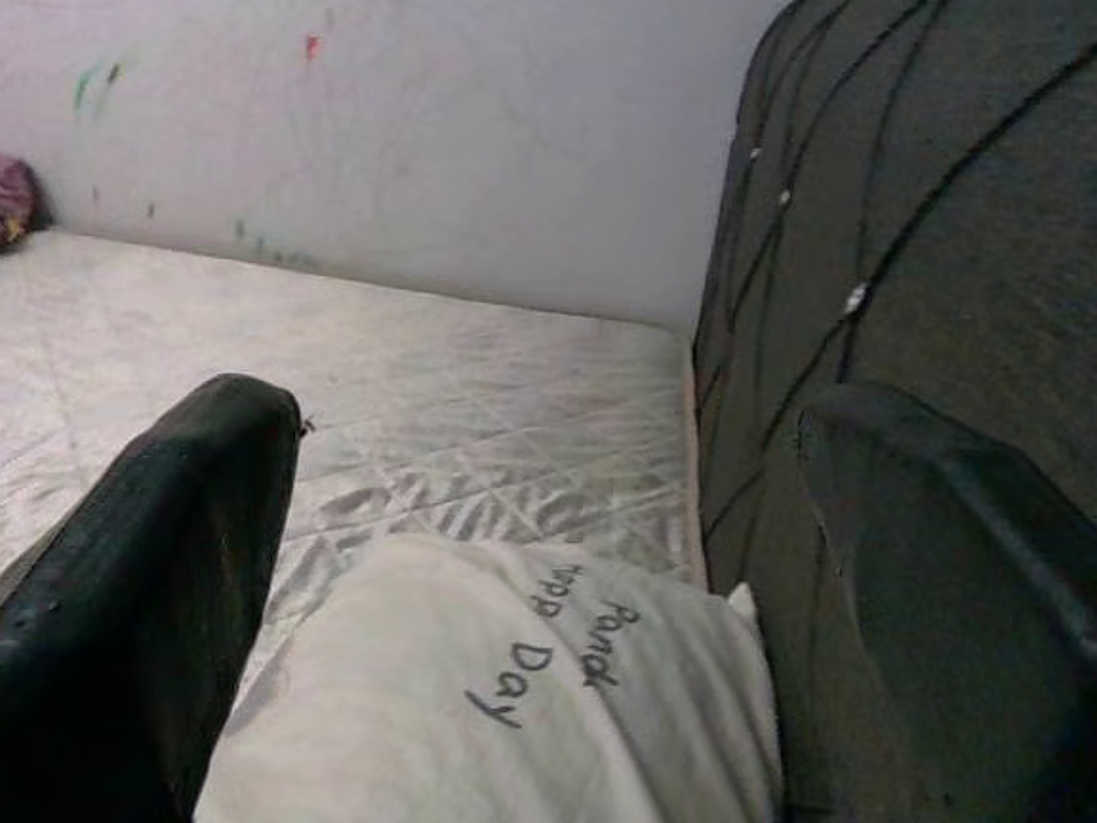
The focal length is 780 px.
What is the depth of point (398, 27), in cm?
123.6
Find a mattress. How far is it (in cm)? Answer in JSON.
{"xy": [480, 421], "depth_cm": 96.9}
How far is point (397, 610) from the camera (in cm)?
43.8
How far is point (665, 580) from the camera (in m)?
0.522
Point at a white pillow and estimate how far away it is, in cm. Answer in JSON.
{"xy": [467, 681], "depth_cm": 39.5}
